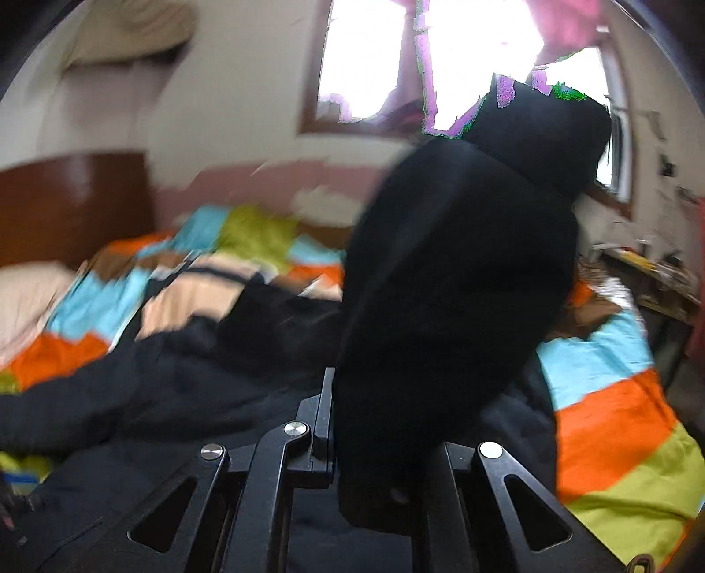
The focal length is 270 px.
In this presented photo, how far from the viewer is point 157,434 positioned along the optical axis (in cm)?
23.6

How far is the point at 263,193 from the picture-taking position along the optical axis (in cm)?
111.7

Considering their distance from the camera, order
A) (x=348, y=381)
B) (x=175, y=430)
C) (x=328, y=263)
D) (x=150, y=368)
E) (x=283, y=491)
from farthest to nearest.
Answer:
(x=328, y=263) > (x=150, y=368) > (x=175, y=430) > (x=348, y=381) > (x=283, y=491)

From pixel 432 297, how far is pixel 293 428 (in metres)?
0.056

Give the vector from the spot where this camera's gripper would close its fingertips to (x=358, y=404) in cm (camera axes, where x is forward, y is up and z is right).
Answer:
(-5.3, 0.7, 0.2)

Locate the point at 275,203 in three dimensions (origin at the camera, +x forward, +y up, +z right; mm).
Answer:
(1132, 457, -330)

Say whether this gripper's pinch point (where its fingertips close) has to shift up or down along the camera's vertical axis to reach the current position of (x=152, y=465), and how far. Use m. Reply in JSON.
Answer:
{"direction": "down", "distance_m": 0.133}

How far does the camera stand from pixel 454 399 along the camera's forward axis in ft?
0.220

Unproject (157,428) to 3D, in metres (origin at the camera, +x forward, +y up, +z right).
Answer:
(0.245, -0.152, -0.234)

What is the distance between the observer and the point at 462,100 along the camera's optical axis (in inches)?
33.30

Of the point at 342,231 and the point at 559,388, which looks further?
the point at 342,231

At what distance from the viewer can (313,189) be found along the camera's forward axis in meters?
1.085

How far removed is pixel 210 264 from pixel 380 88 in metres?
0.982

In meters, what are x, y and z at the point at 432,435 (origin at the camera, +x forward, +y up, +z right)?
(0.071, -0.039, 0.025)

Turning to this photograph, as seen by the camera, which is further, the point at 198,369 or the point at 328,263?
the point at 328,263

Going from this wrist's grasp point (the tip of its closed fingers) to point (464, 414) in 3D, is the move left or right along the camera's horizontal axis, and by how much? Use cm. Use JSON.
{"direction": "right", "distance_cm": 3.2}

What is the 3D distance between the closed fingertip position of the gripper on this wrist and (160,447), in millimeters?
267

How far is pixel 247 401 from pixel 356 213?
3.113ft

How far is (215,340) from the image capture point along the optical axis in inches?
16.22

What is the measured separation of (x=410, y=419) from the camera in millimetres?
71

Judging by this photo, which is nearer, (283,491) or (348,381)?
(283,491)

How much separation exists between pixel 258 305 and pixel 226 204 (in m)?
1.001

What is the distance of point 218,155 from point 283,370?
1.178m

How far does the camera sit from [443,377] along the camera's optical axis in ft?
0.220

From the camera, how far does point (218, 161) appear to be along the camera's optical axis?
1062 mm

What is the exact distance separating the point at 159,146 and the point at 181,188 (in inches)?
12.96

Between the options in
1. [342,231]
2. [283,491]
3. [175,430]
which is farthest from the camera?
[342,231]
